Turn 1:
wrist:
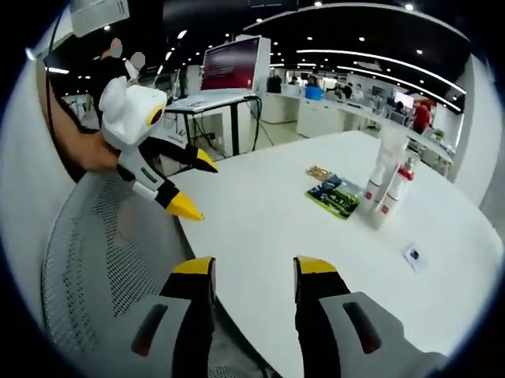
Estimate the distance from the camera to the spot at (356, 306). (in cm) 4.0
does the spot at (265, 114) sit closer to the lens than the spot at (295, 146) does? No
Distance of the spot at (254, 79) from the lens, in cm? 49.9
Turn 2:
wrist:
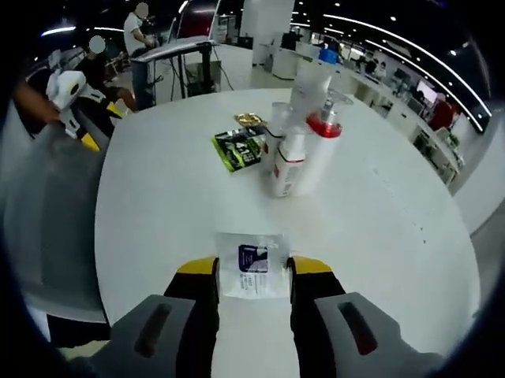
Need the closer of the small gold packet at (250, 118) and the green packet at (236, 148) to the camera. green packet
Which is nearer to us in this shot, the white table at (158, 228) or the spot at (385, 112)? white table at (158, 228)
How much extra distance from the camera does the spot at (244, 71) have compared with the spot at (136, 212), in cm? 144.5
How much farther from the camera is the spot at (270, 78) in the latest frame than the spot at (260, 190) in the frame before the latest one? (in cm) 257.7
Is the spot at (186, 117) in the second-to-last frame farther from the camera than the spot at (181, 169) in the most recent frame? Yes
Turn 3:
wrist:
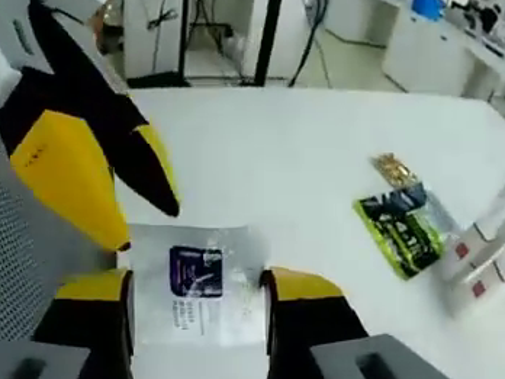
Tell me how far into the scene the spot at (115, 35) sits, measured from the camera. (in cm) 205.9
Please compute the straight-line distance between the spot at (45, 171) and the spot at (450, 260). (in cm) 35.9
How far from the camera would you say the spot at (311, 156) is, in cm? 40.4
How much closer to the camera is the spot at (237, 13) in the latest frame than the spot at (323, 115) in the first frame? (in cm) 64.3
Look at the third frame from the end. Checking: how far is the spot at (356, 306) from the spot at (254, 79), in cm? 62.1
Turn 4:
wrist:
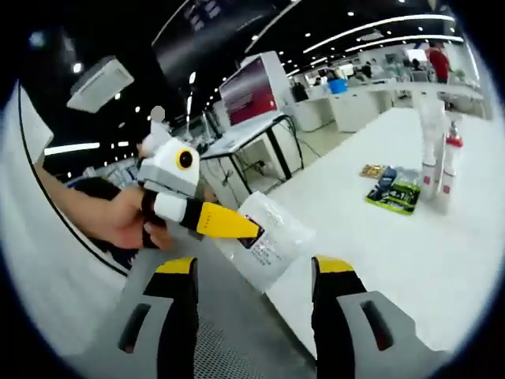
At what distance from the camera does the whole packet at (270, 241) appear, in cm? 12.0
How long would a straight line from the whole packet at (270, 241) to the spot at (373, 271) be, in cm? 18.4
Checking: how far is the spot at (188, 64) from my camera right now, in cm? 55.6
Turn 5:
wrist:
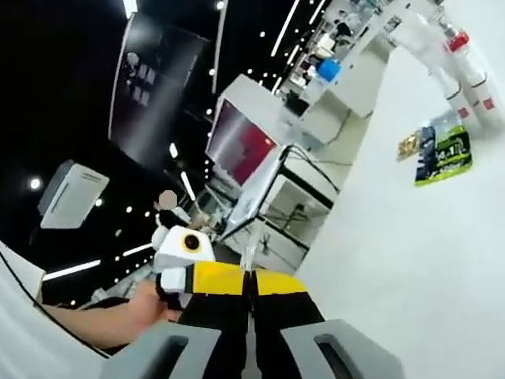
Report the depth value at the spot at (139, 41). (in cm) 50.9
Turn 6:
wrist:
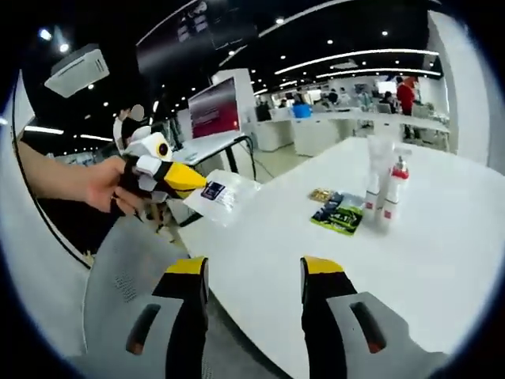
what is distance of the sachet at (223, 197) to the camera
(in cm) 16.5
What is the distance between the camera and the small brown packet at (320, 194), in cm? 46.3
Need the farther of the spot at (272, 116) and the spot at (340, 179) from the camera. spot at (272, 116)
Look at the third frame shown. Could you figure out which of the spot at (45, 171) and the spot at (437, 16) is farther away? spot at (437, 16)
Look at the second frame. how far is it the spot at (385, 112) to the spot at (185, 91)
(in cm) 447.4
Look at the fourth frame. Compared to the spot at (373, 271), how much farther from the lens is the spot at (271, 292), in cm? 5.8
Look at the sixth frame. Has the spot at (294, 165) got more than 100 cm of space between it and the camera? Yes
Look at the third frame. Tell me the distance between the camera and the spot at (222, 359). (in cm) 21.1
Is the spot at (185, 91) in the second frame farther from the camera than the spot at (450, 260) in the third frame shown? Yes
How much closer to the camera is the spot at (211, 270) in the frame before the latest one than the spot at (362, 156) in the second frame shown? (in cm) 22.3
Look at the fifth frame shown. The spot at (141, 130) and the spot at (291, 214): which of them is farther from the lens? spot at (291, 214)
